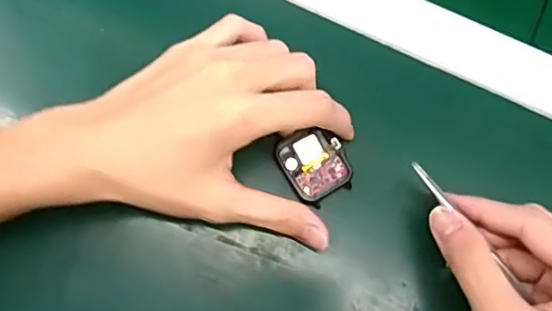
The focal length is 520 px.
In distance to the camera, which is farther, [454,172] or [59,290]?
[454,172]

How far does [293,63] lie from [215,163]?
2.98 inches

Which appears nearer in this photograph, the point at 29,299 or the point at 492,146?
the point at 29,299

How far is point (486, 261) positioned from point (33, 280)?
257mm

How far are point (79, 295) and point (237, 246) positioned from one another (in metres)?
0.100

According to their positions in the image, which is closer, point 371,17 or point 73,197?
point 73,197

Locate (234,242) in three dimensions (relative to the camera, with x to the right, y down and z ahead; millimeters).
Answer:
(-25, 53, 319)

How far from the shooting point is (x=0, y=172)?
27.5 centimetres

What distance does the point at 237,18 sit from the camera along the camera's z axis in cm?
31.7

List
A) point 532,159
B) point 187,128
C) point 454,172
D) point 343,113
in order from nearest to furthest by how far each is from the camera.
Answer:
point 187,128, point 343,113, point 532,159, point 454,172

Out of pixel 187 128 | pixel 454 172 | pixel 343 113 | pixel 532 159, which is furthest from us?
pixel 454 172

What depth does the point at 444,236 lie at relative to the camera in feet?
0.910

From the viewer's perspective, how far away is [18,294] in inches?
12.18

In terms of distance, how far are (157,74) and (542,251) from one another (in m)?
0.221

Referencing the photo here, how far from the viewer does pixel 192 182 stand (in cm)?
27.6

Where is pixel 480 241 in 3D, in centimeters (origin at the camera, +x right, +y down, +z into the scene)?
(10.6, 4.5, 26.9)

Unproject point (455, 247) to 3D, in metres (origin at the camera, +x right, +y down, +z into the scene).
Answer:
(0.094, 0.048, 0.272)

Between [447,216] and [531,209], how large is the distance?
41 millimetres

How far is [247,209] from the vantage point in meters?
0.287

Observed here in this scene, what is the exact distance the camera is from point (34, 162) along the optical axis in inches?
10.93

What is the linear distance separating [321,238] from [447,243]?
6.7 cm

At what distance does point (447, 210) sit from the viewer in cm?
28.2

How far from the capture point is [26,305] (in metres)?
0.310
